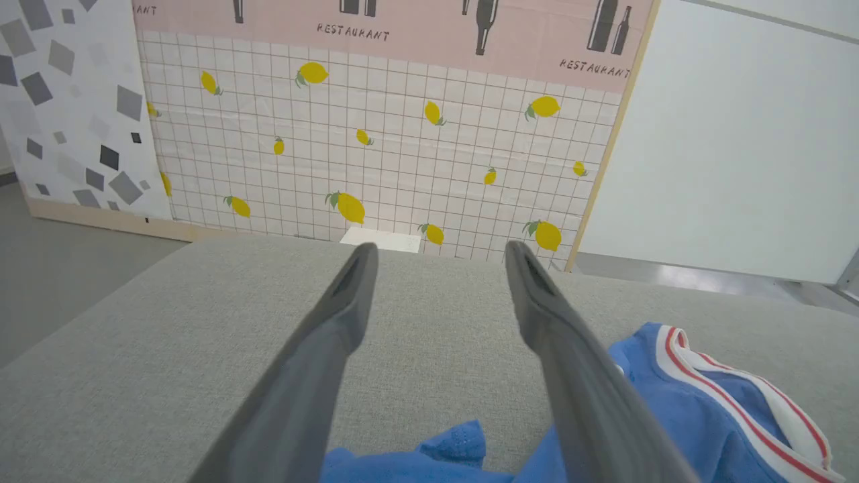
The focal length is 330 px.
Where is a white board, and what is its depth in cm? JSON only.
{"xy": [729, 195], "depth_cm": 106.5}
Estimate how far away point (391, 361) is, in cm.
28.0
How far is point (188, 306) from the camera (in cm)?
32.0
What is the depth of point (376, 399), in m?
0.246
